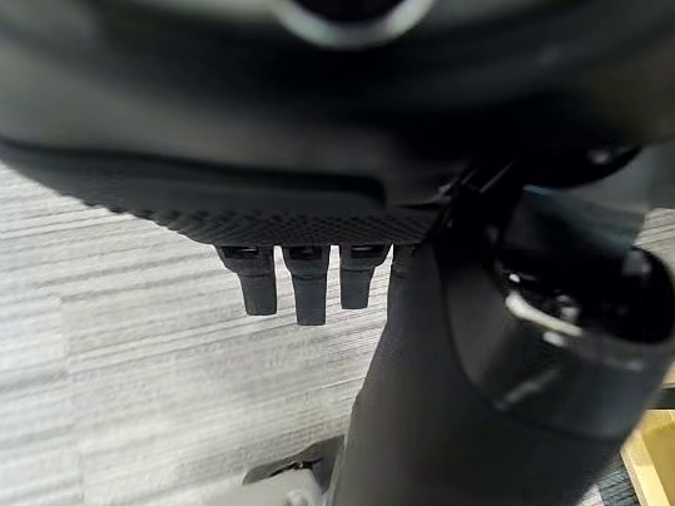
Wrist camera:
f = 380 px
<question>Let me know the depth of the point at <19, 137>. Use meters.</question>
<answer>approximately 0.057 meters</answer>
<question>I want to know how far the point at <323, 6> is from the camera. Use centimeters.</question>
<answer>approximately 4.7 centimeters</answer>
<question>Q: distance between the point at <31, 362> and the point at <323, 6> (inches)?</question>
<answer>approximately 24.1 inches</answer>
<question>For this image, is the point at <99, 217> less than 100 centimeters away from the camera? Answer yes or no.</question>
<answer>yes</answer>
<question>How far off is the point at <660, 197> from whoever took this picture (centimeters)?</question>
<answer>approximately 6.2 centimeters</answer>
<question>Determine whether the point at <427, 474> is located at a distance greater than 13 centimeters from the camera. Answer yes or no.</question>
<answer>no</answer>
